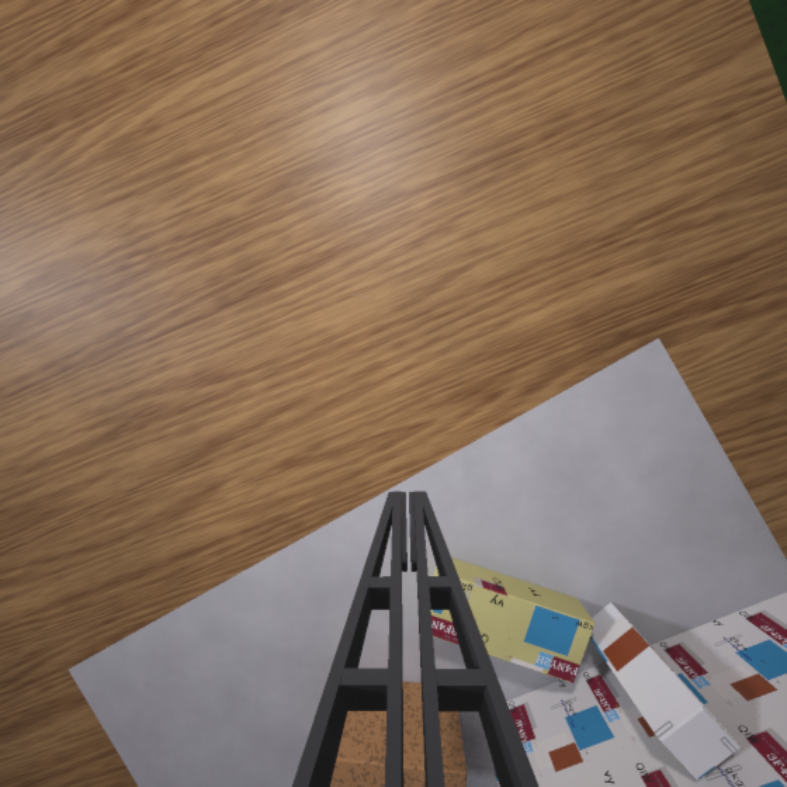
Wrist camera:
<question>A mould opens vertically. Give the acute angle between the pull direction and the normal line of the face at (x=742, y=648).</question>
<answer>90°.</answer>
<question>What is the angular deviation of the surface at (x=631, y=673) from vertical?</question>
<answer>0°.</answer>
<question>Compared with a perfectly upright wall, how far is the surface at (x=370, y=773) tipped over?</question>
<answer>90°.</answer>
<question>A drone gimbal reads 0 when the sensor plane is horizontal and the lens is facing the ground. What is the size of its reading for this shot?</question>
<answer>4°.</answer>
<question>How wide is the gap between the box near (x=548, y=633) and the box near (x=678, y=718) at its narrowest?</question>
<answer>1 centimetre.</answer>
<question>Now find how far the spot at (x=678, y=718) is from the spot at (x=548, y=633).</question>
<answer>7 centimetres.</answer>
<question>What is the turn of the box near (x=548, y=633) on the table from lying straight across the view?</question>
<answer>17°.</answer>
